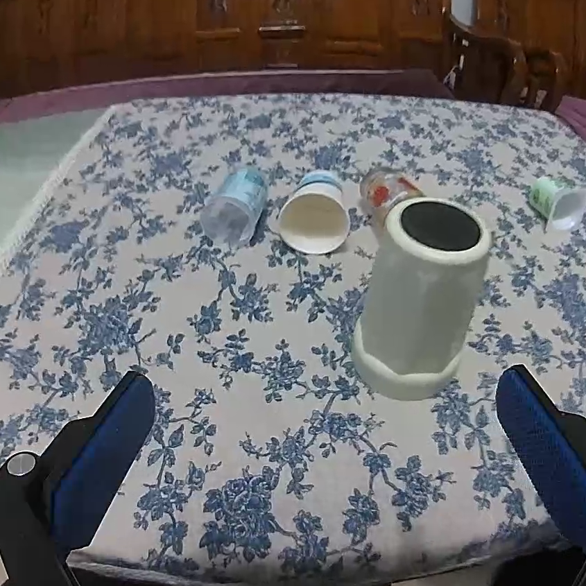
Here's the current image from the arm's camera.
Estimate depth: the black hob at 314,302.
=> This image doesn't seem to have a black hob in it.
Where in the image do you see the tall pale grey-green cup, and how far from the camera (in cm)?
=> 421,308, 25.8 cm
Find a blue-flowered tablecloth and give the pixel.
=> 161,336
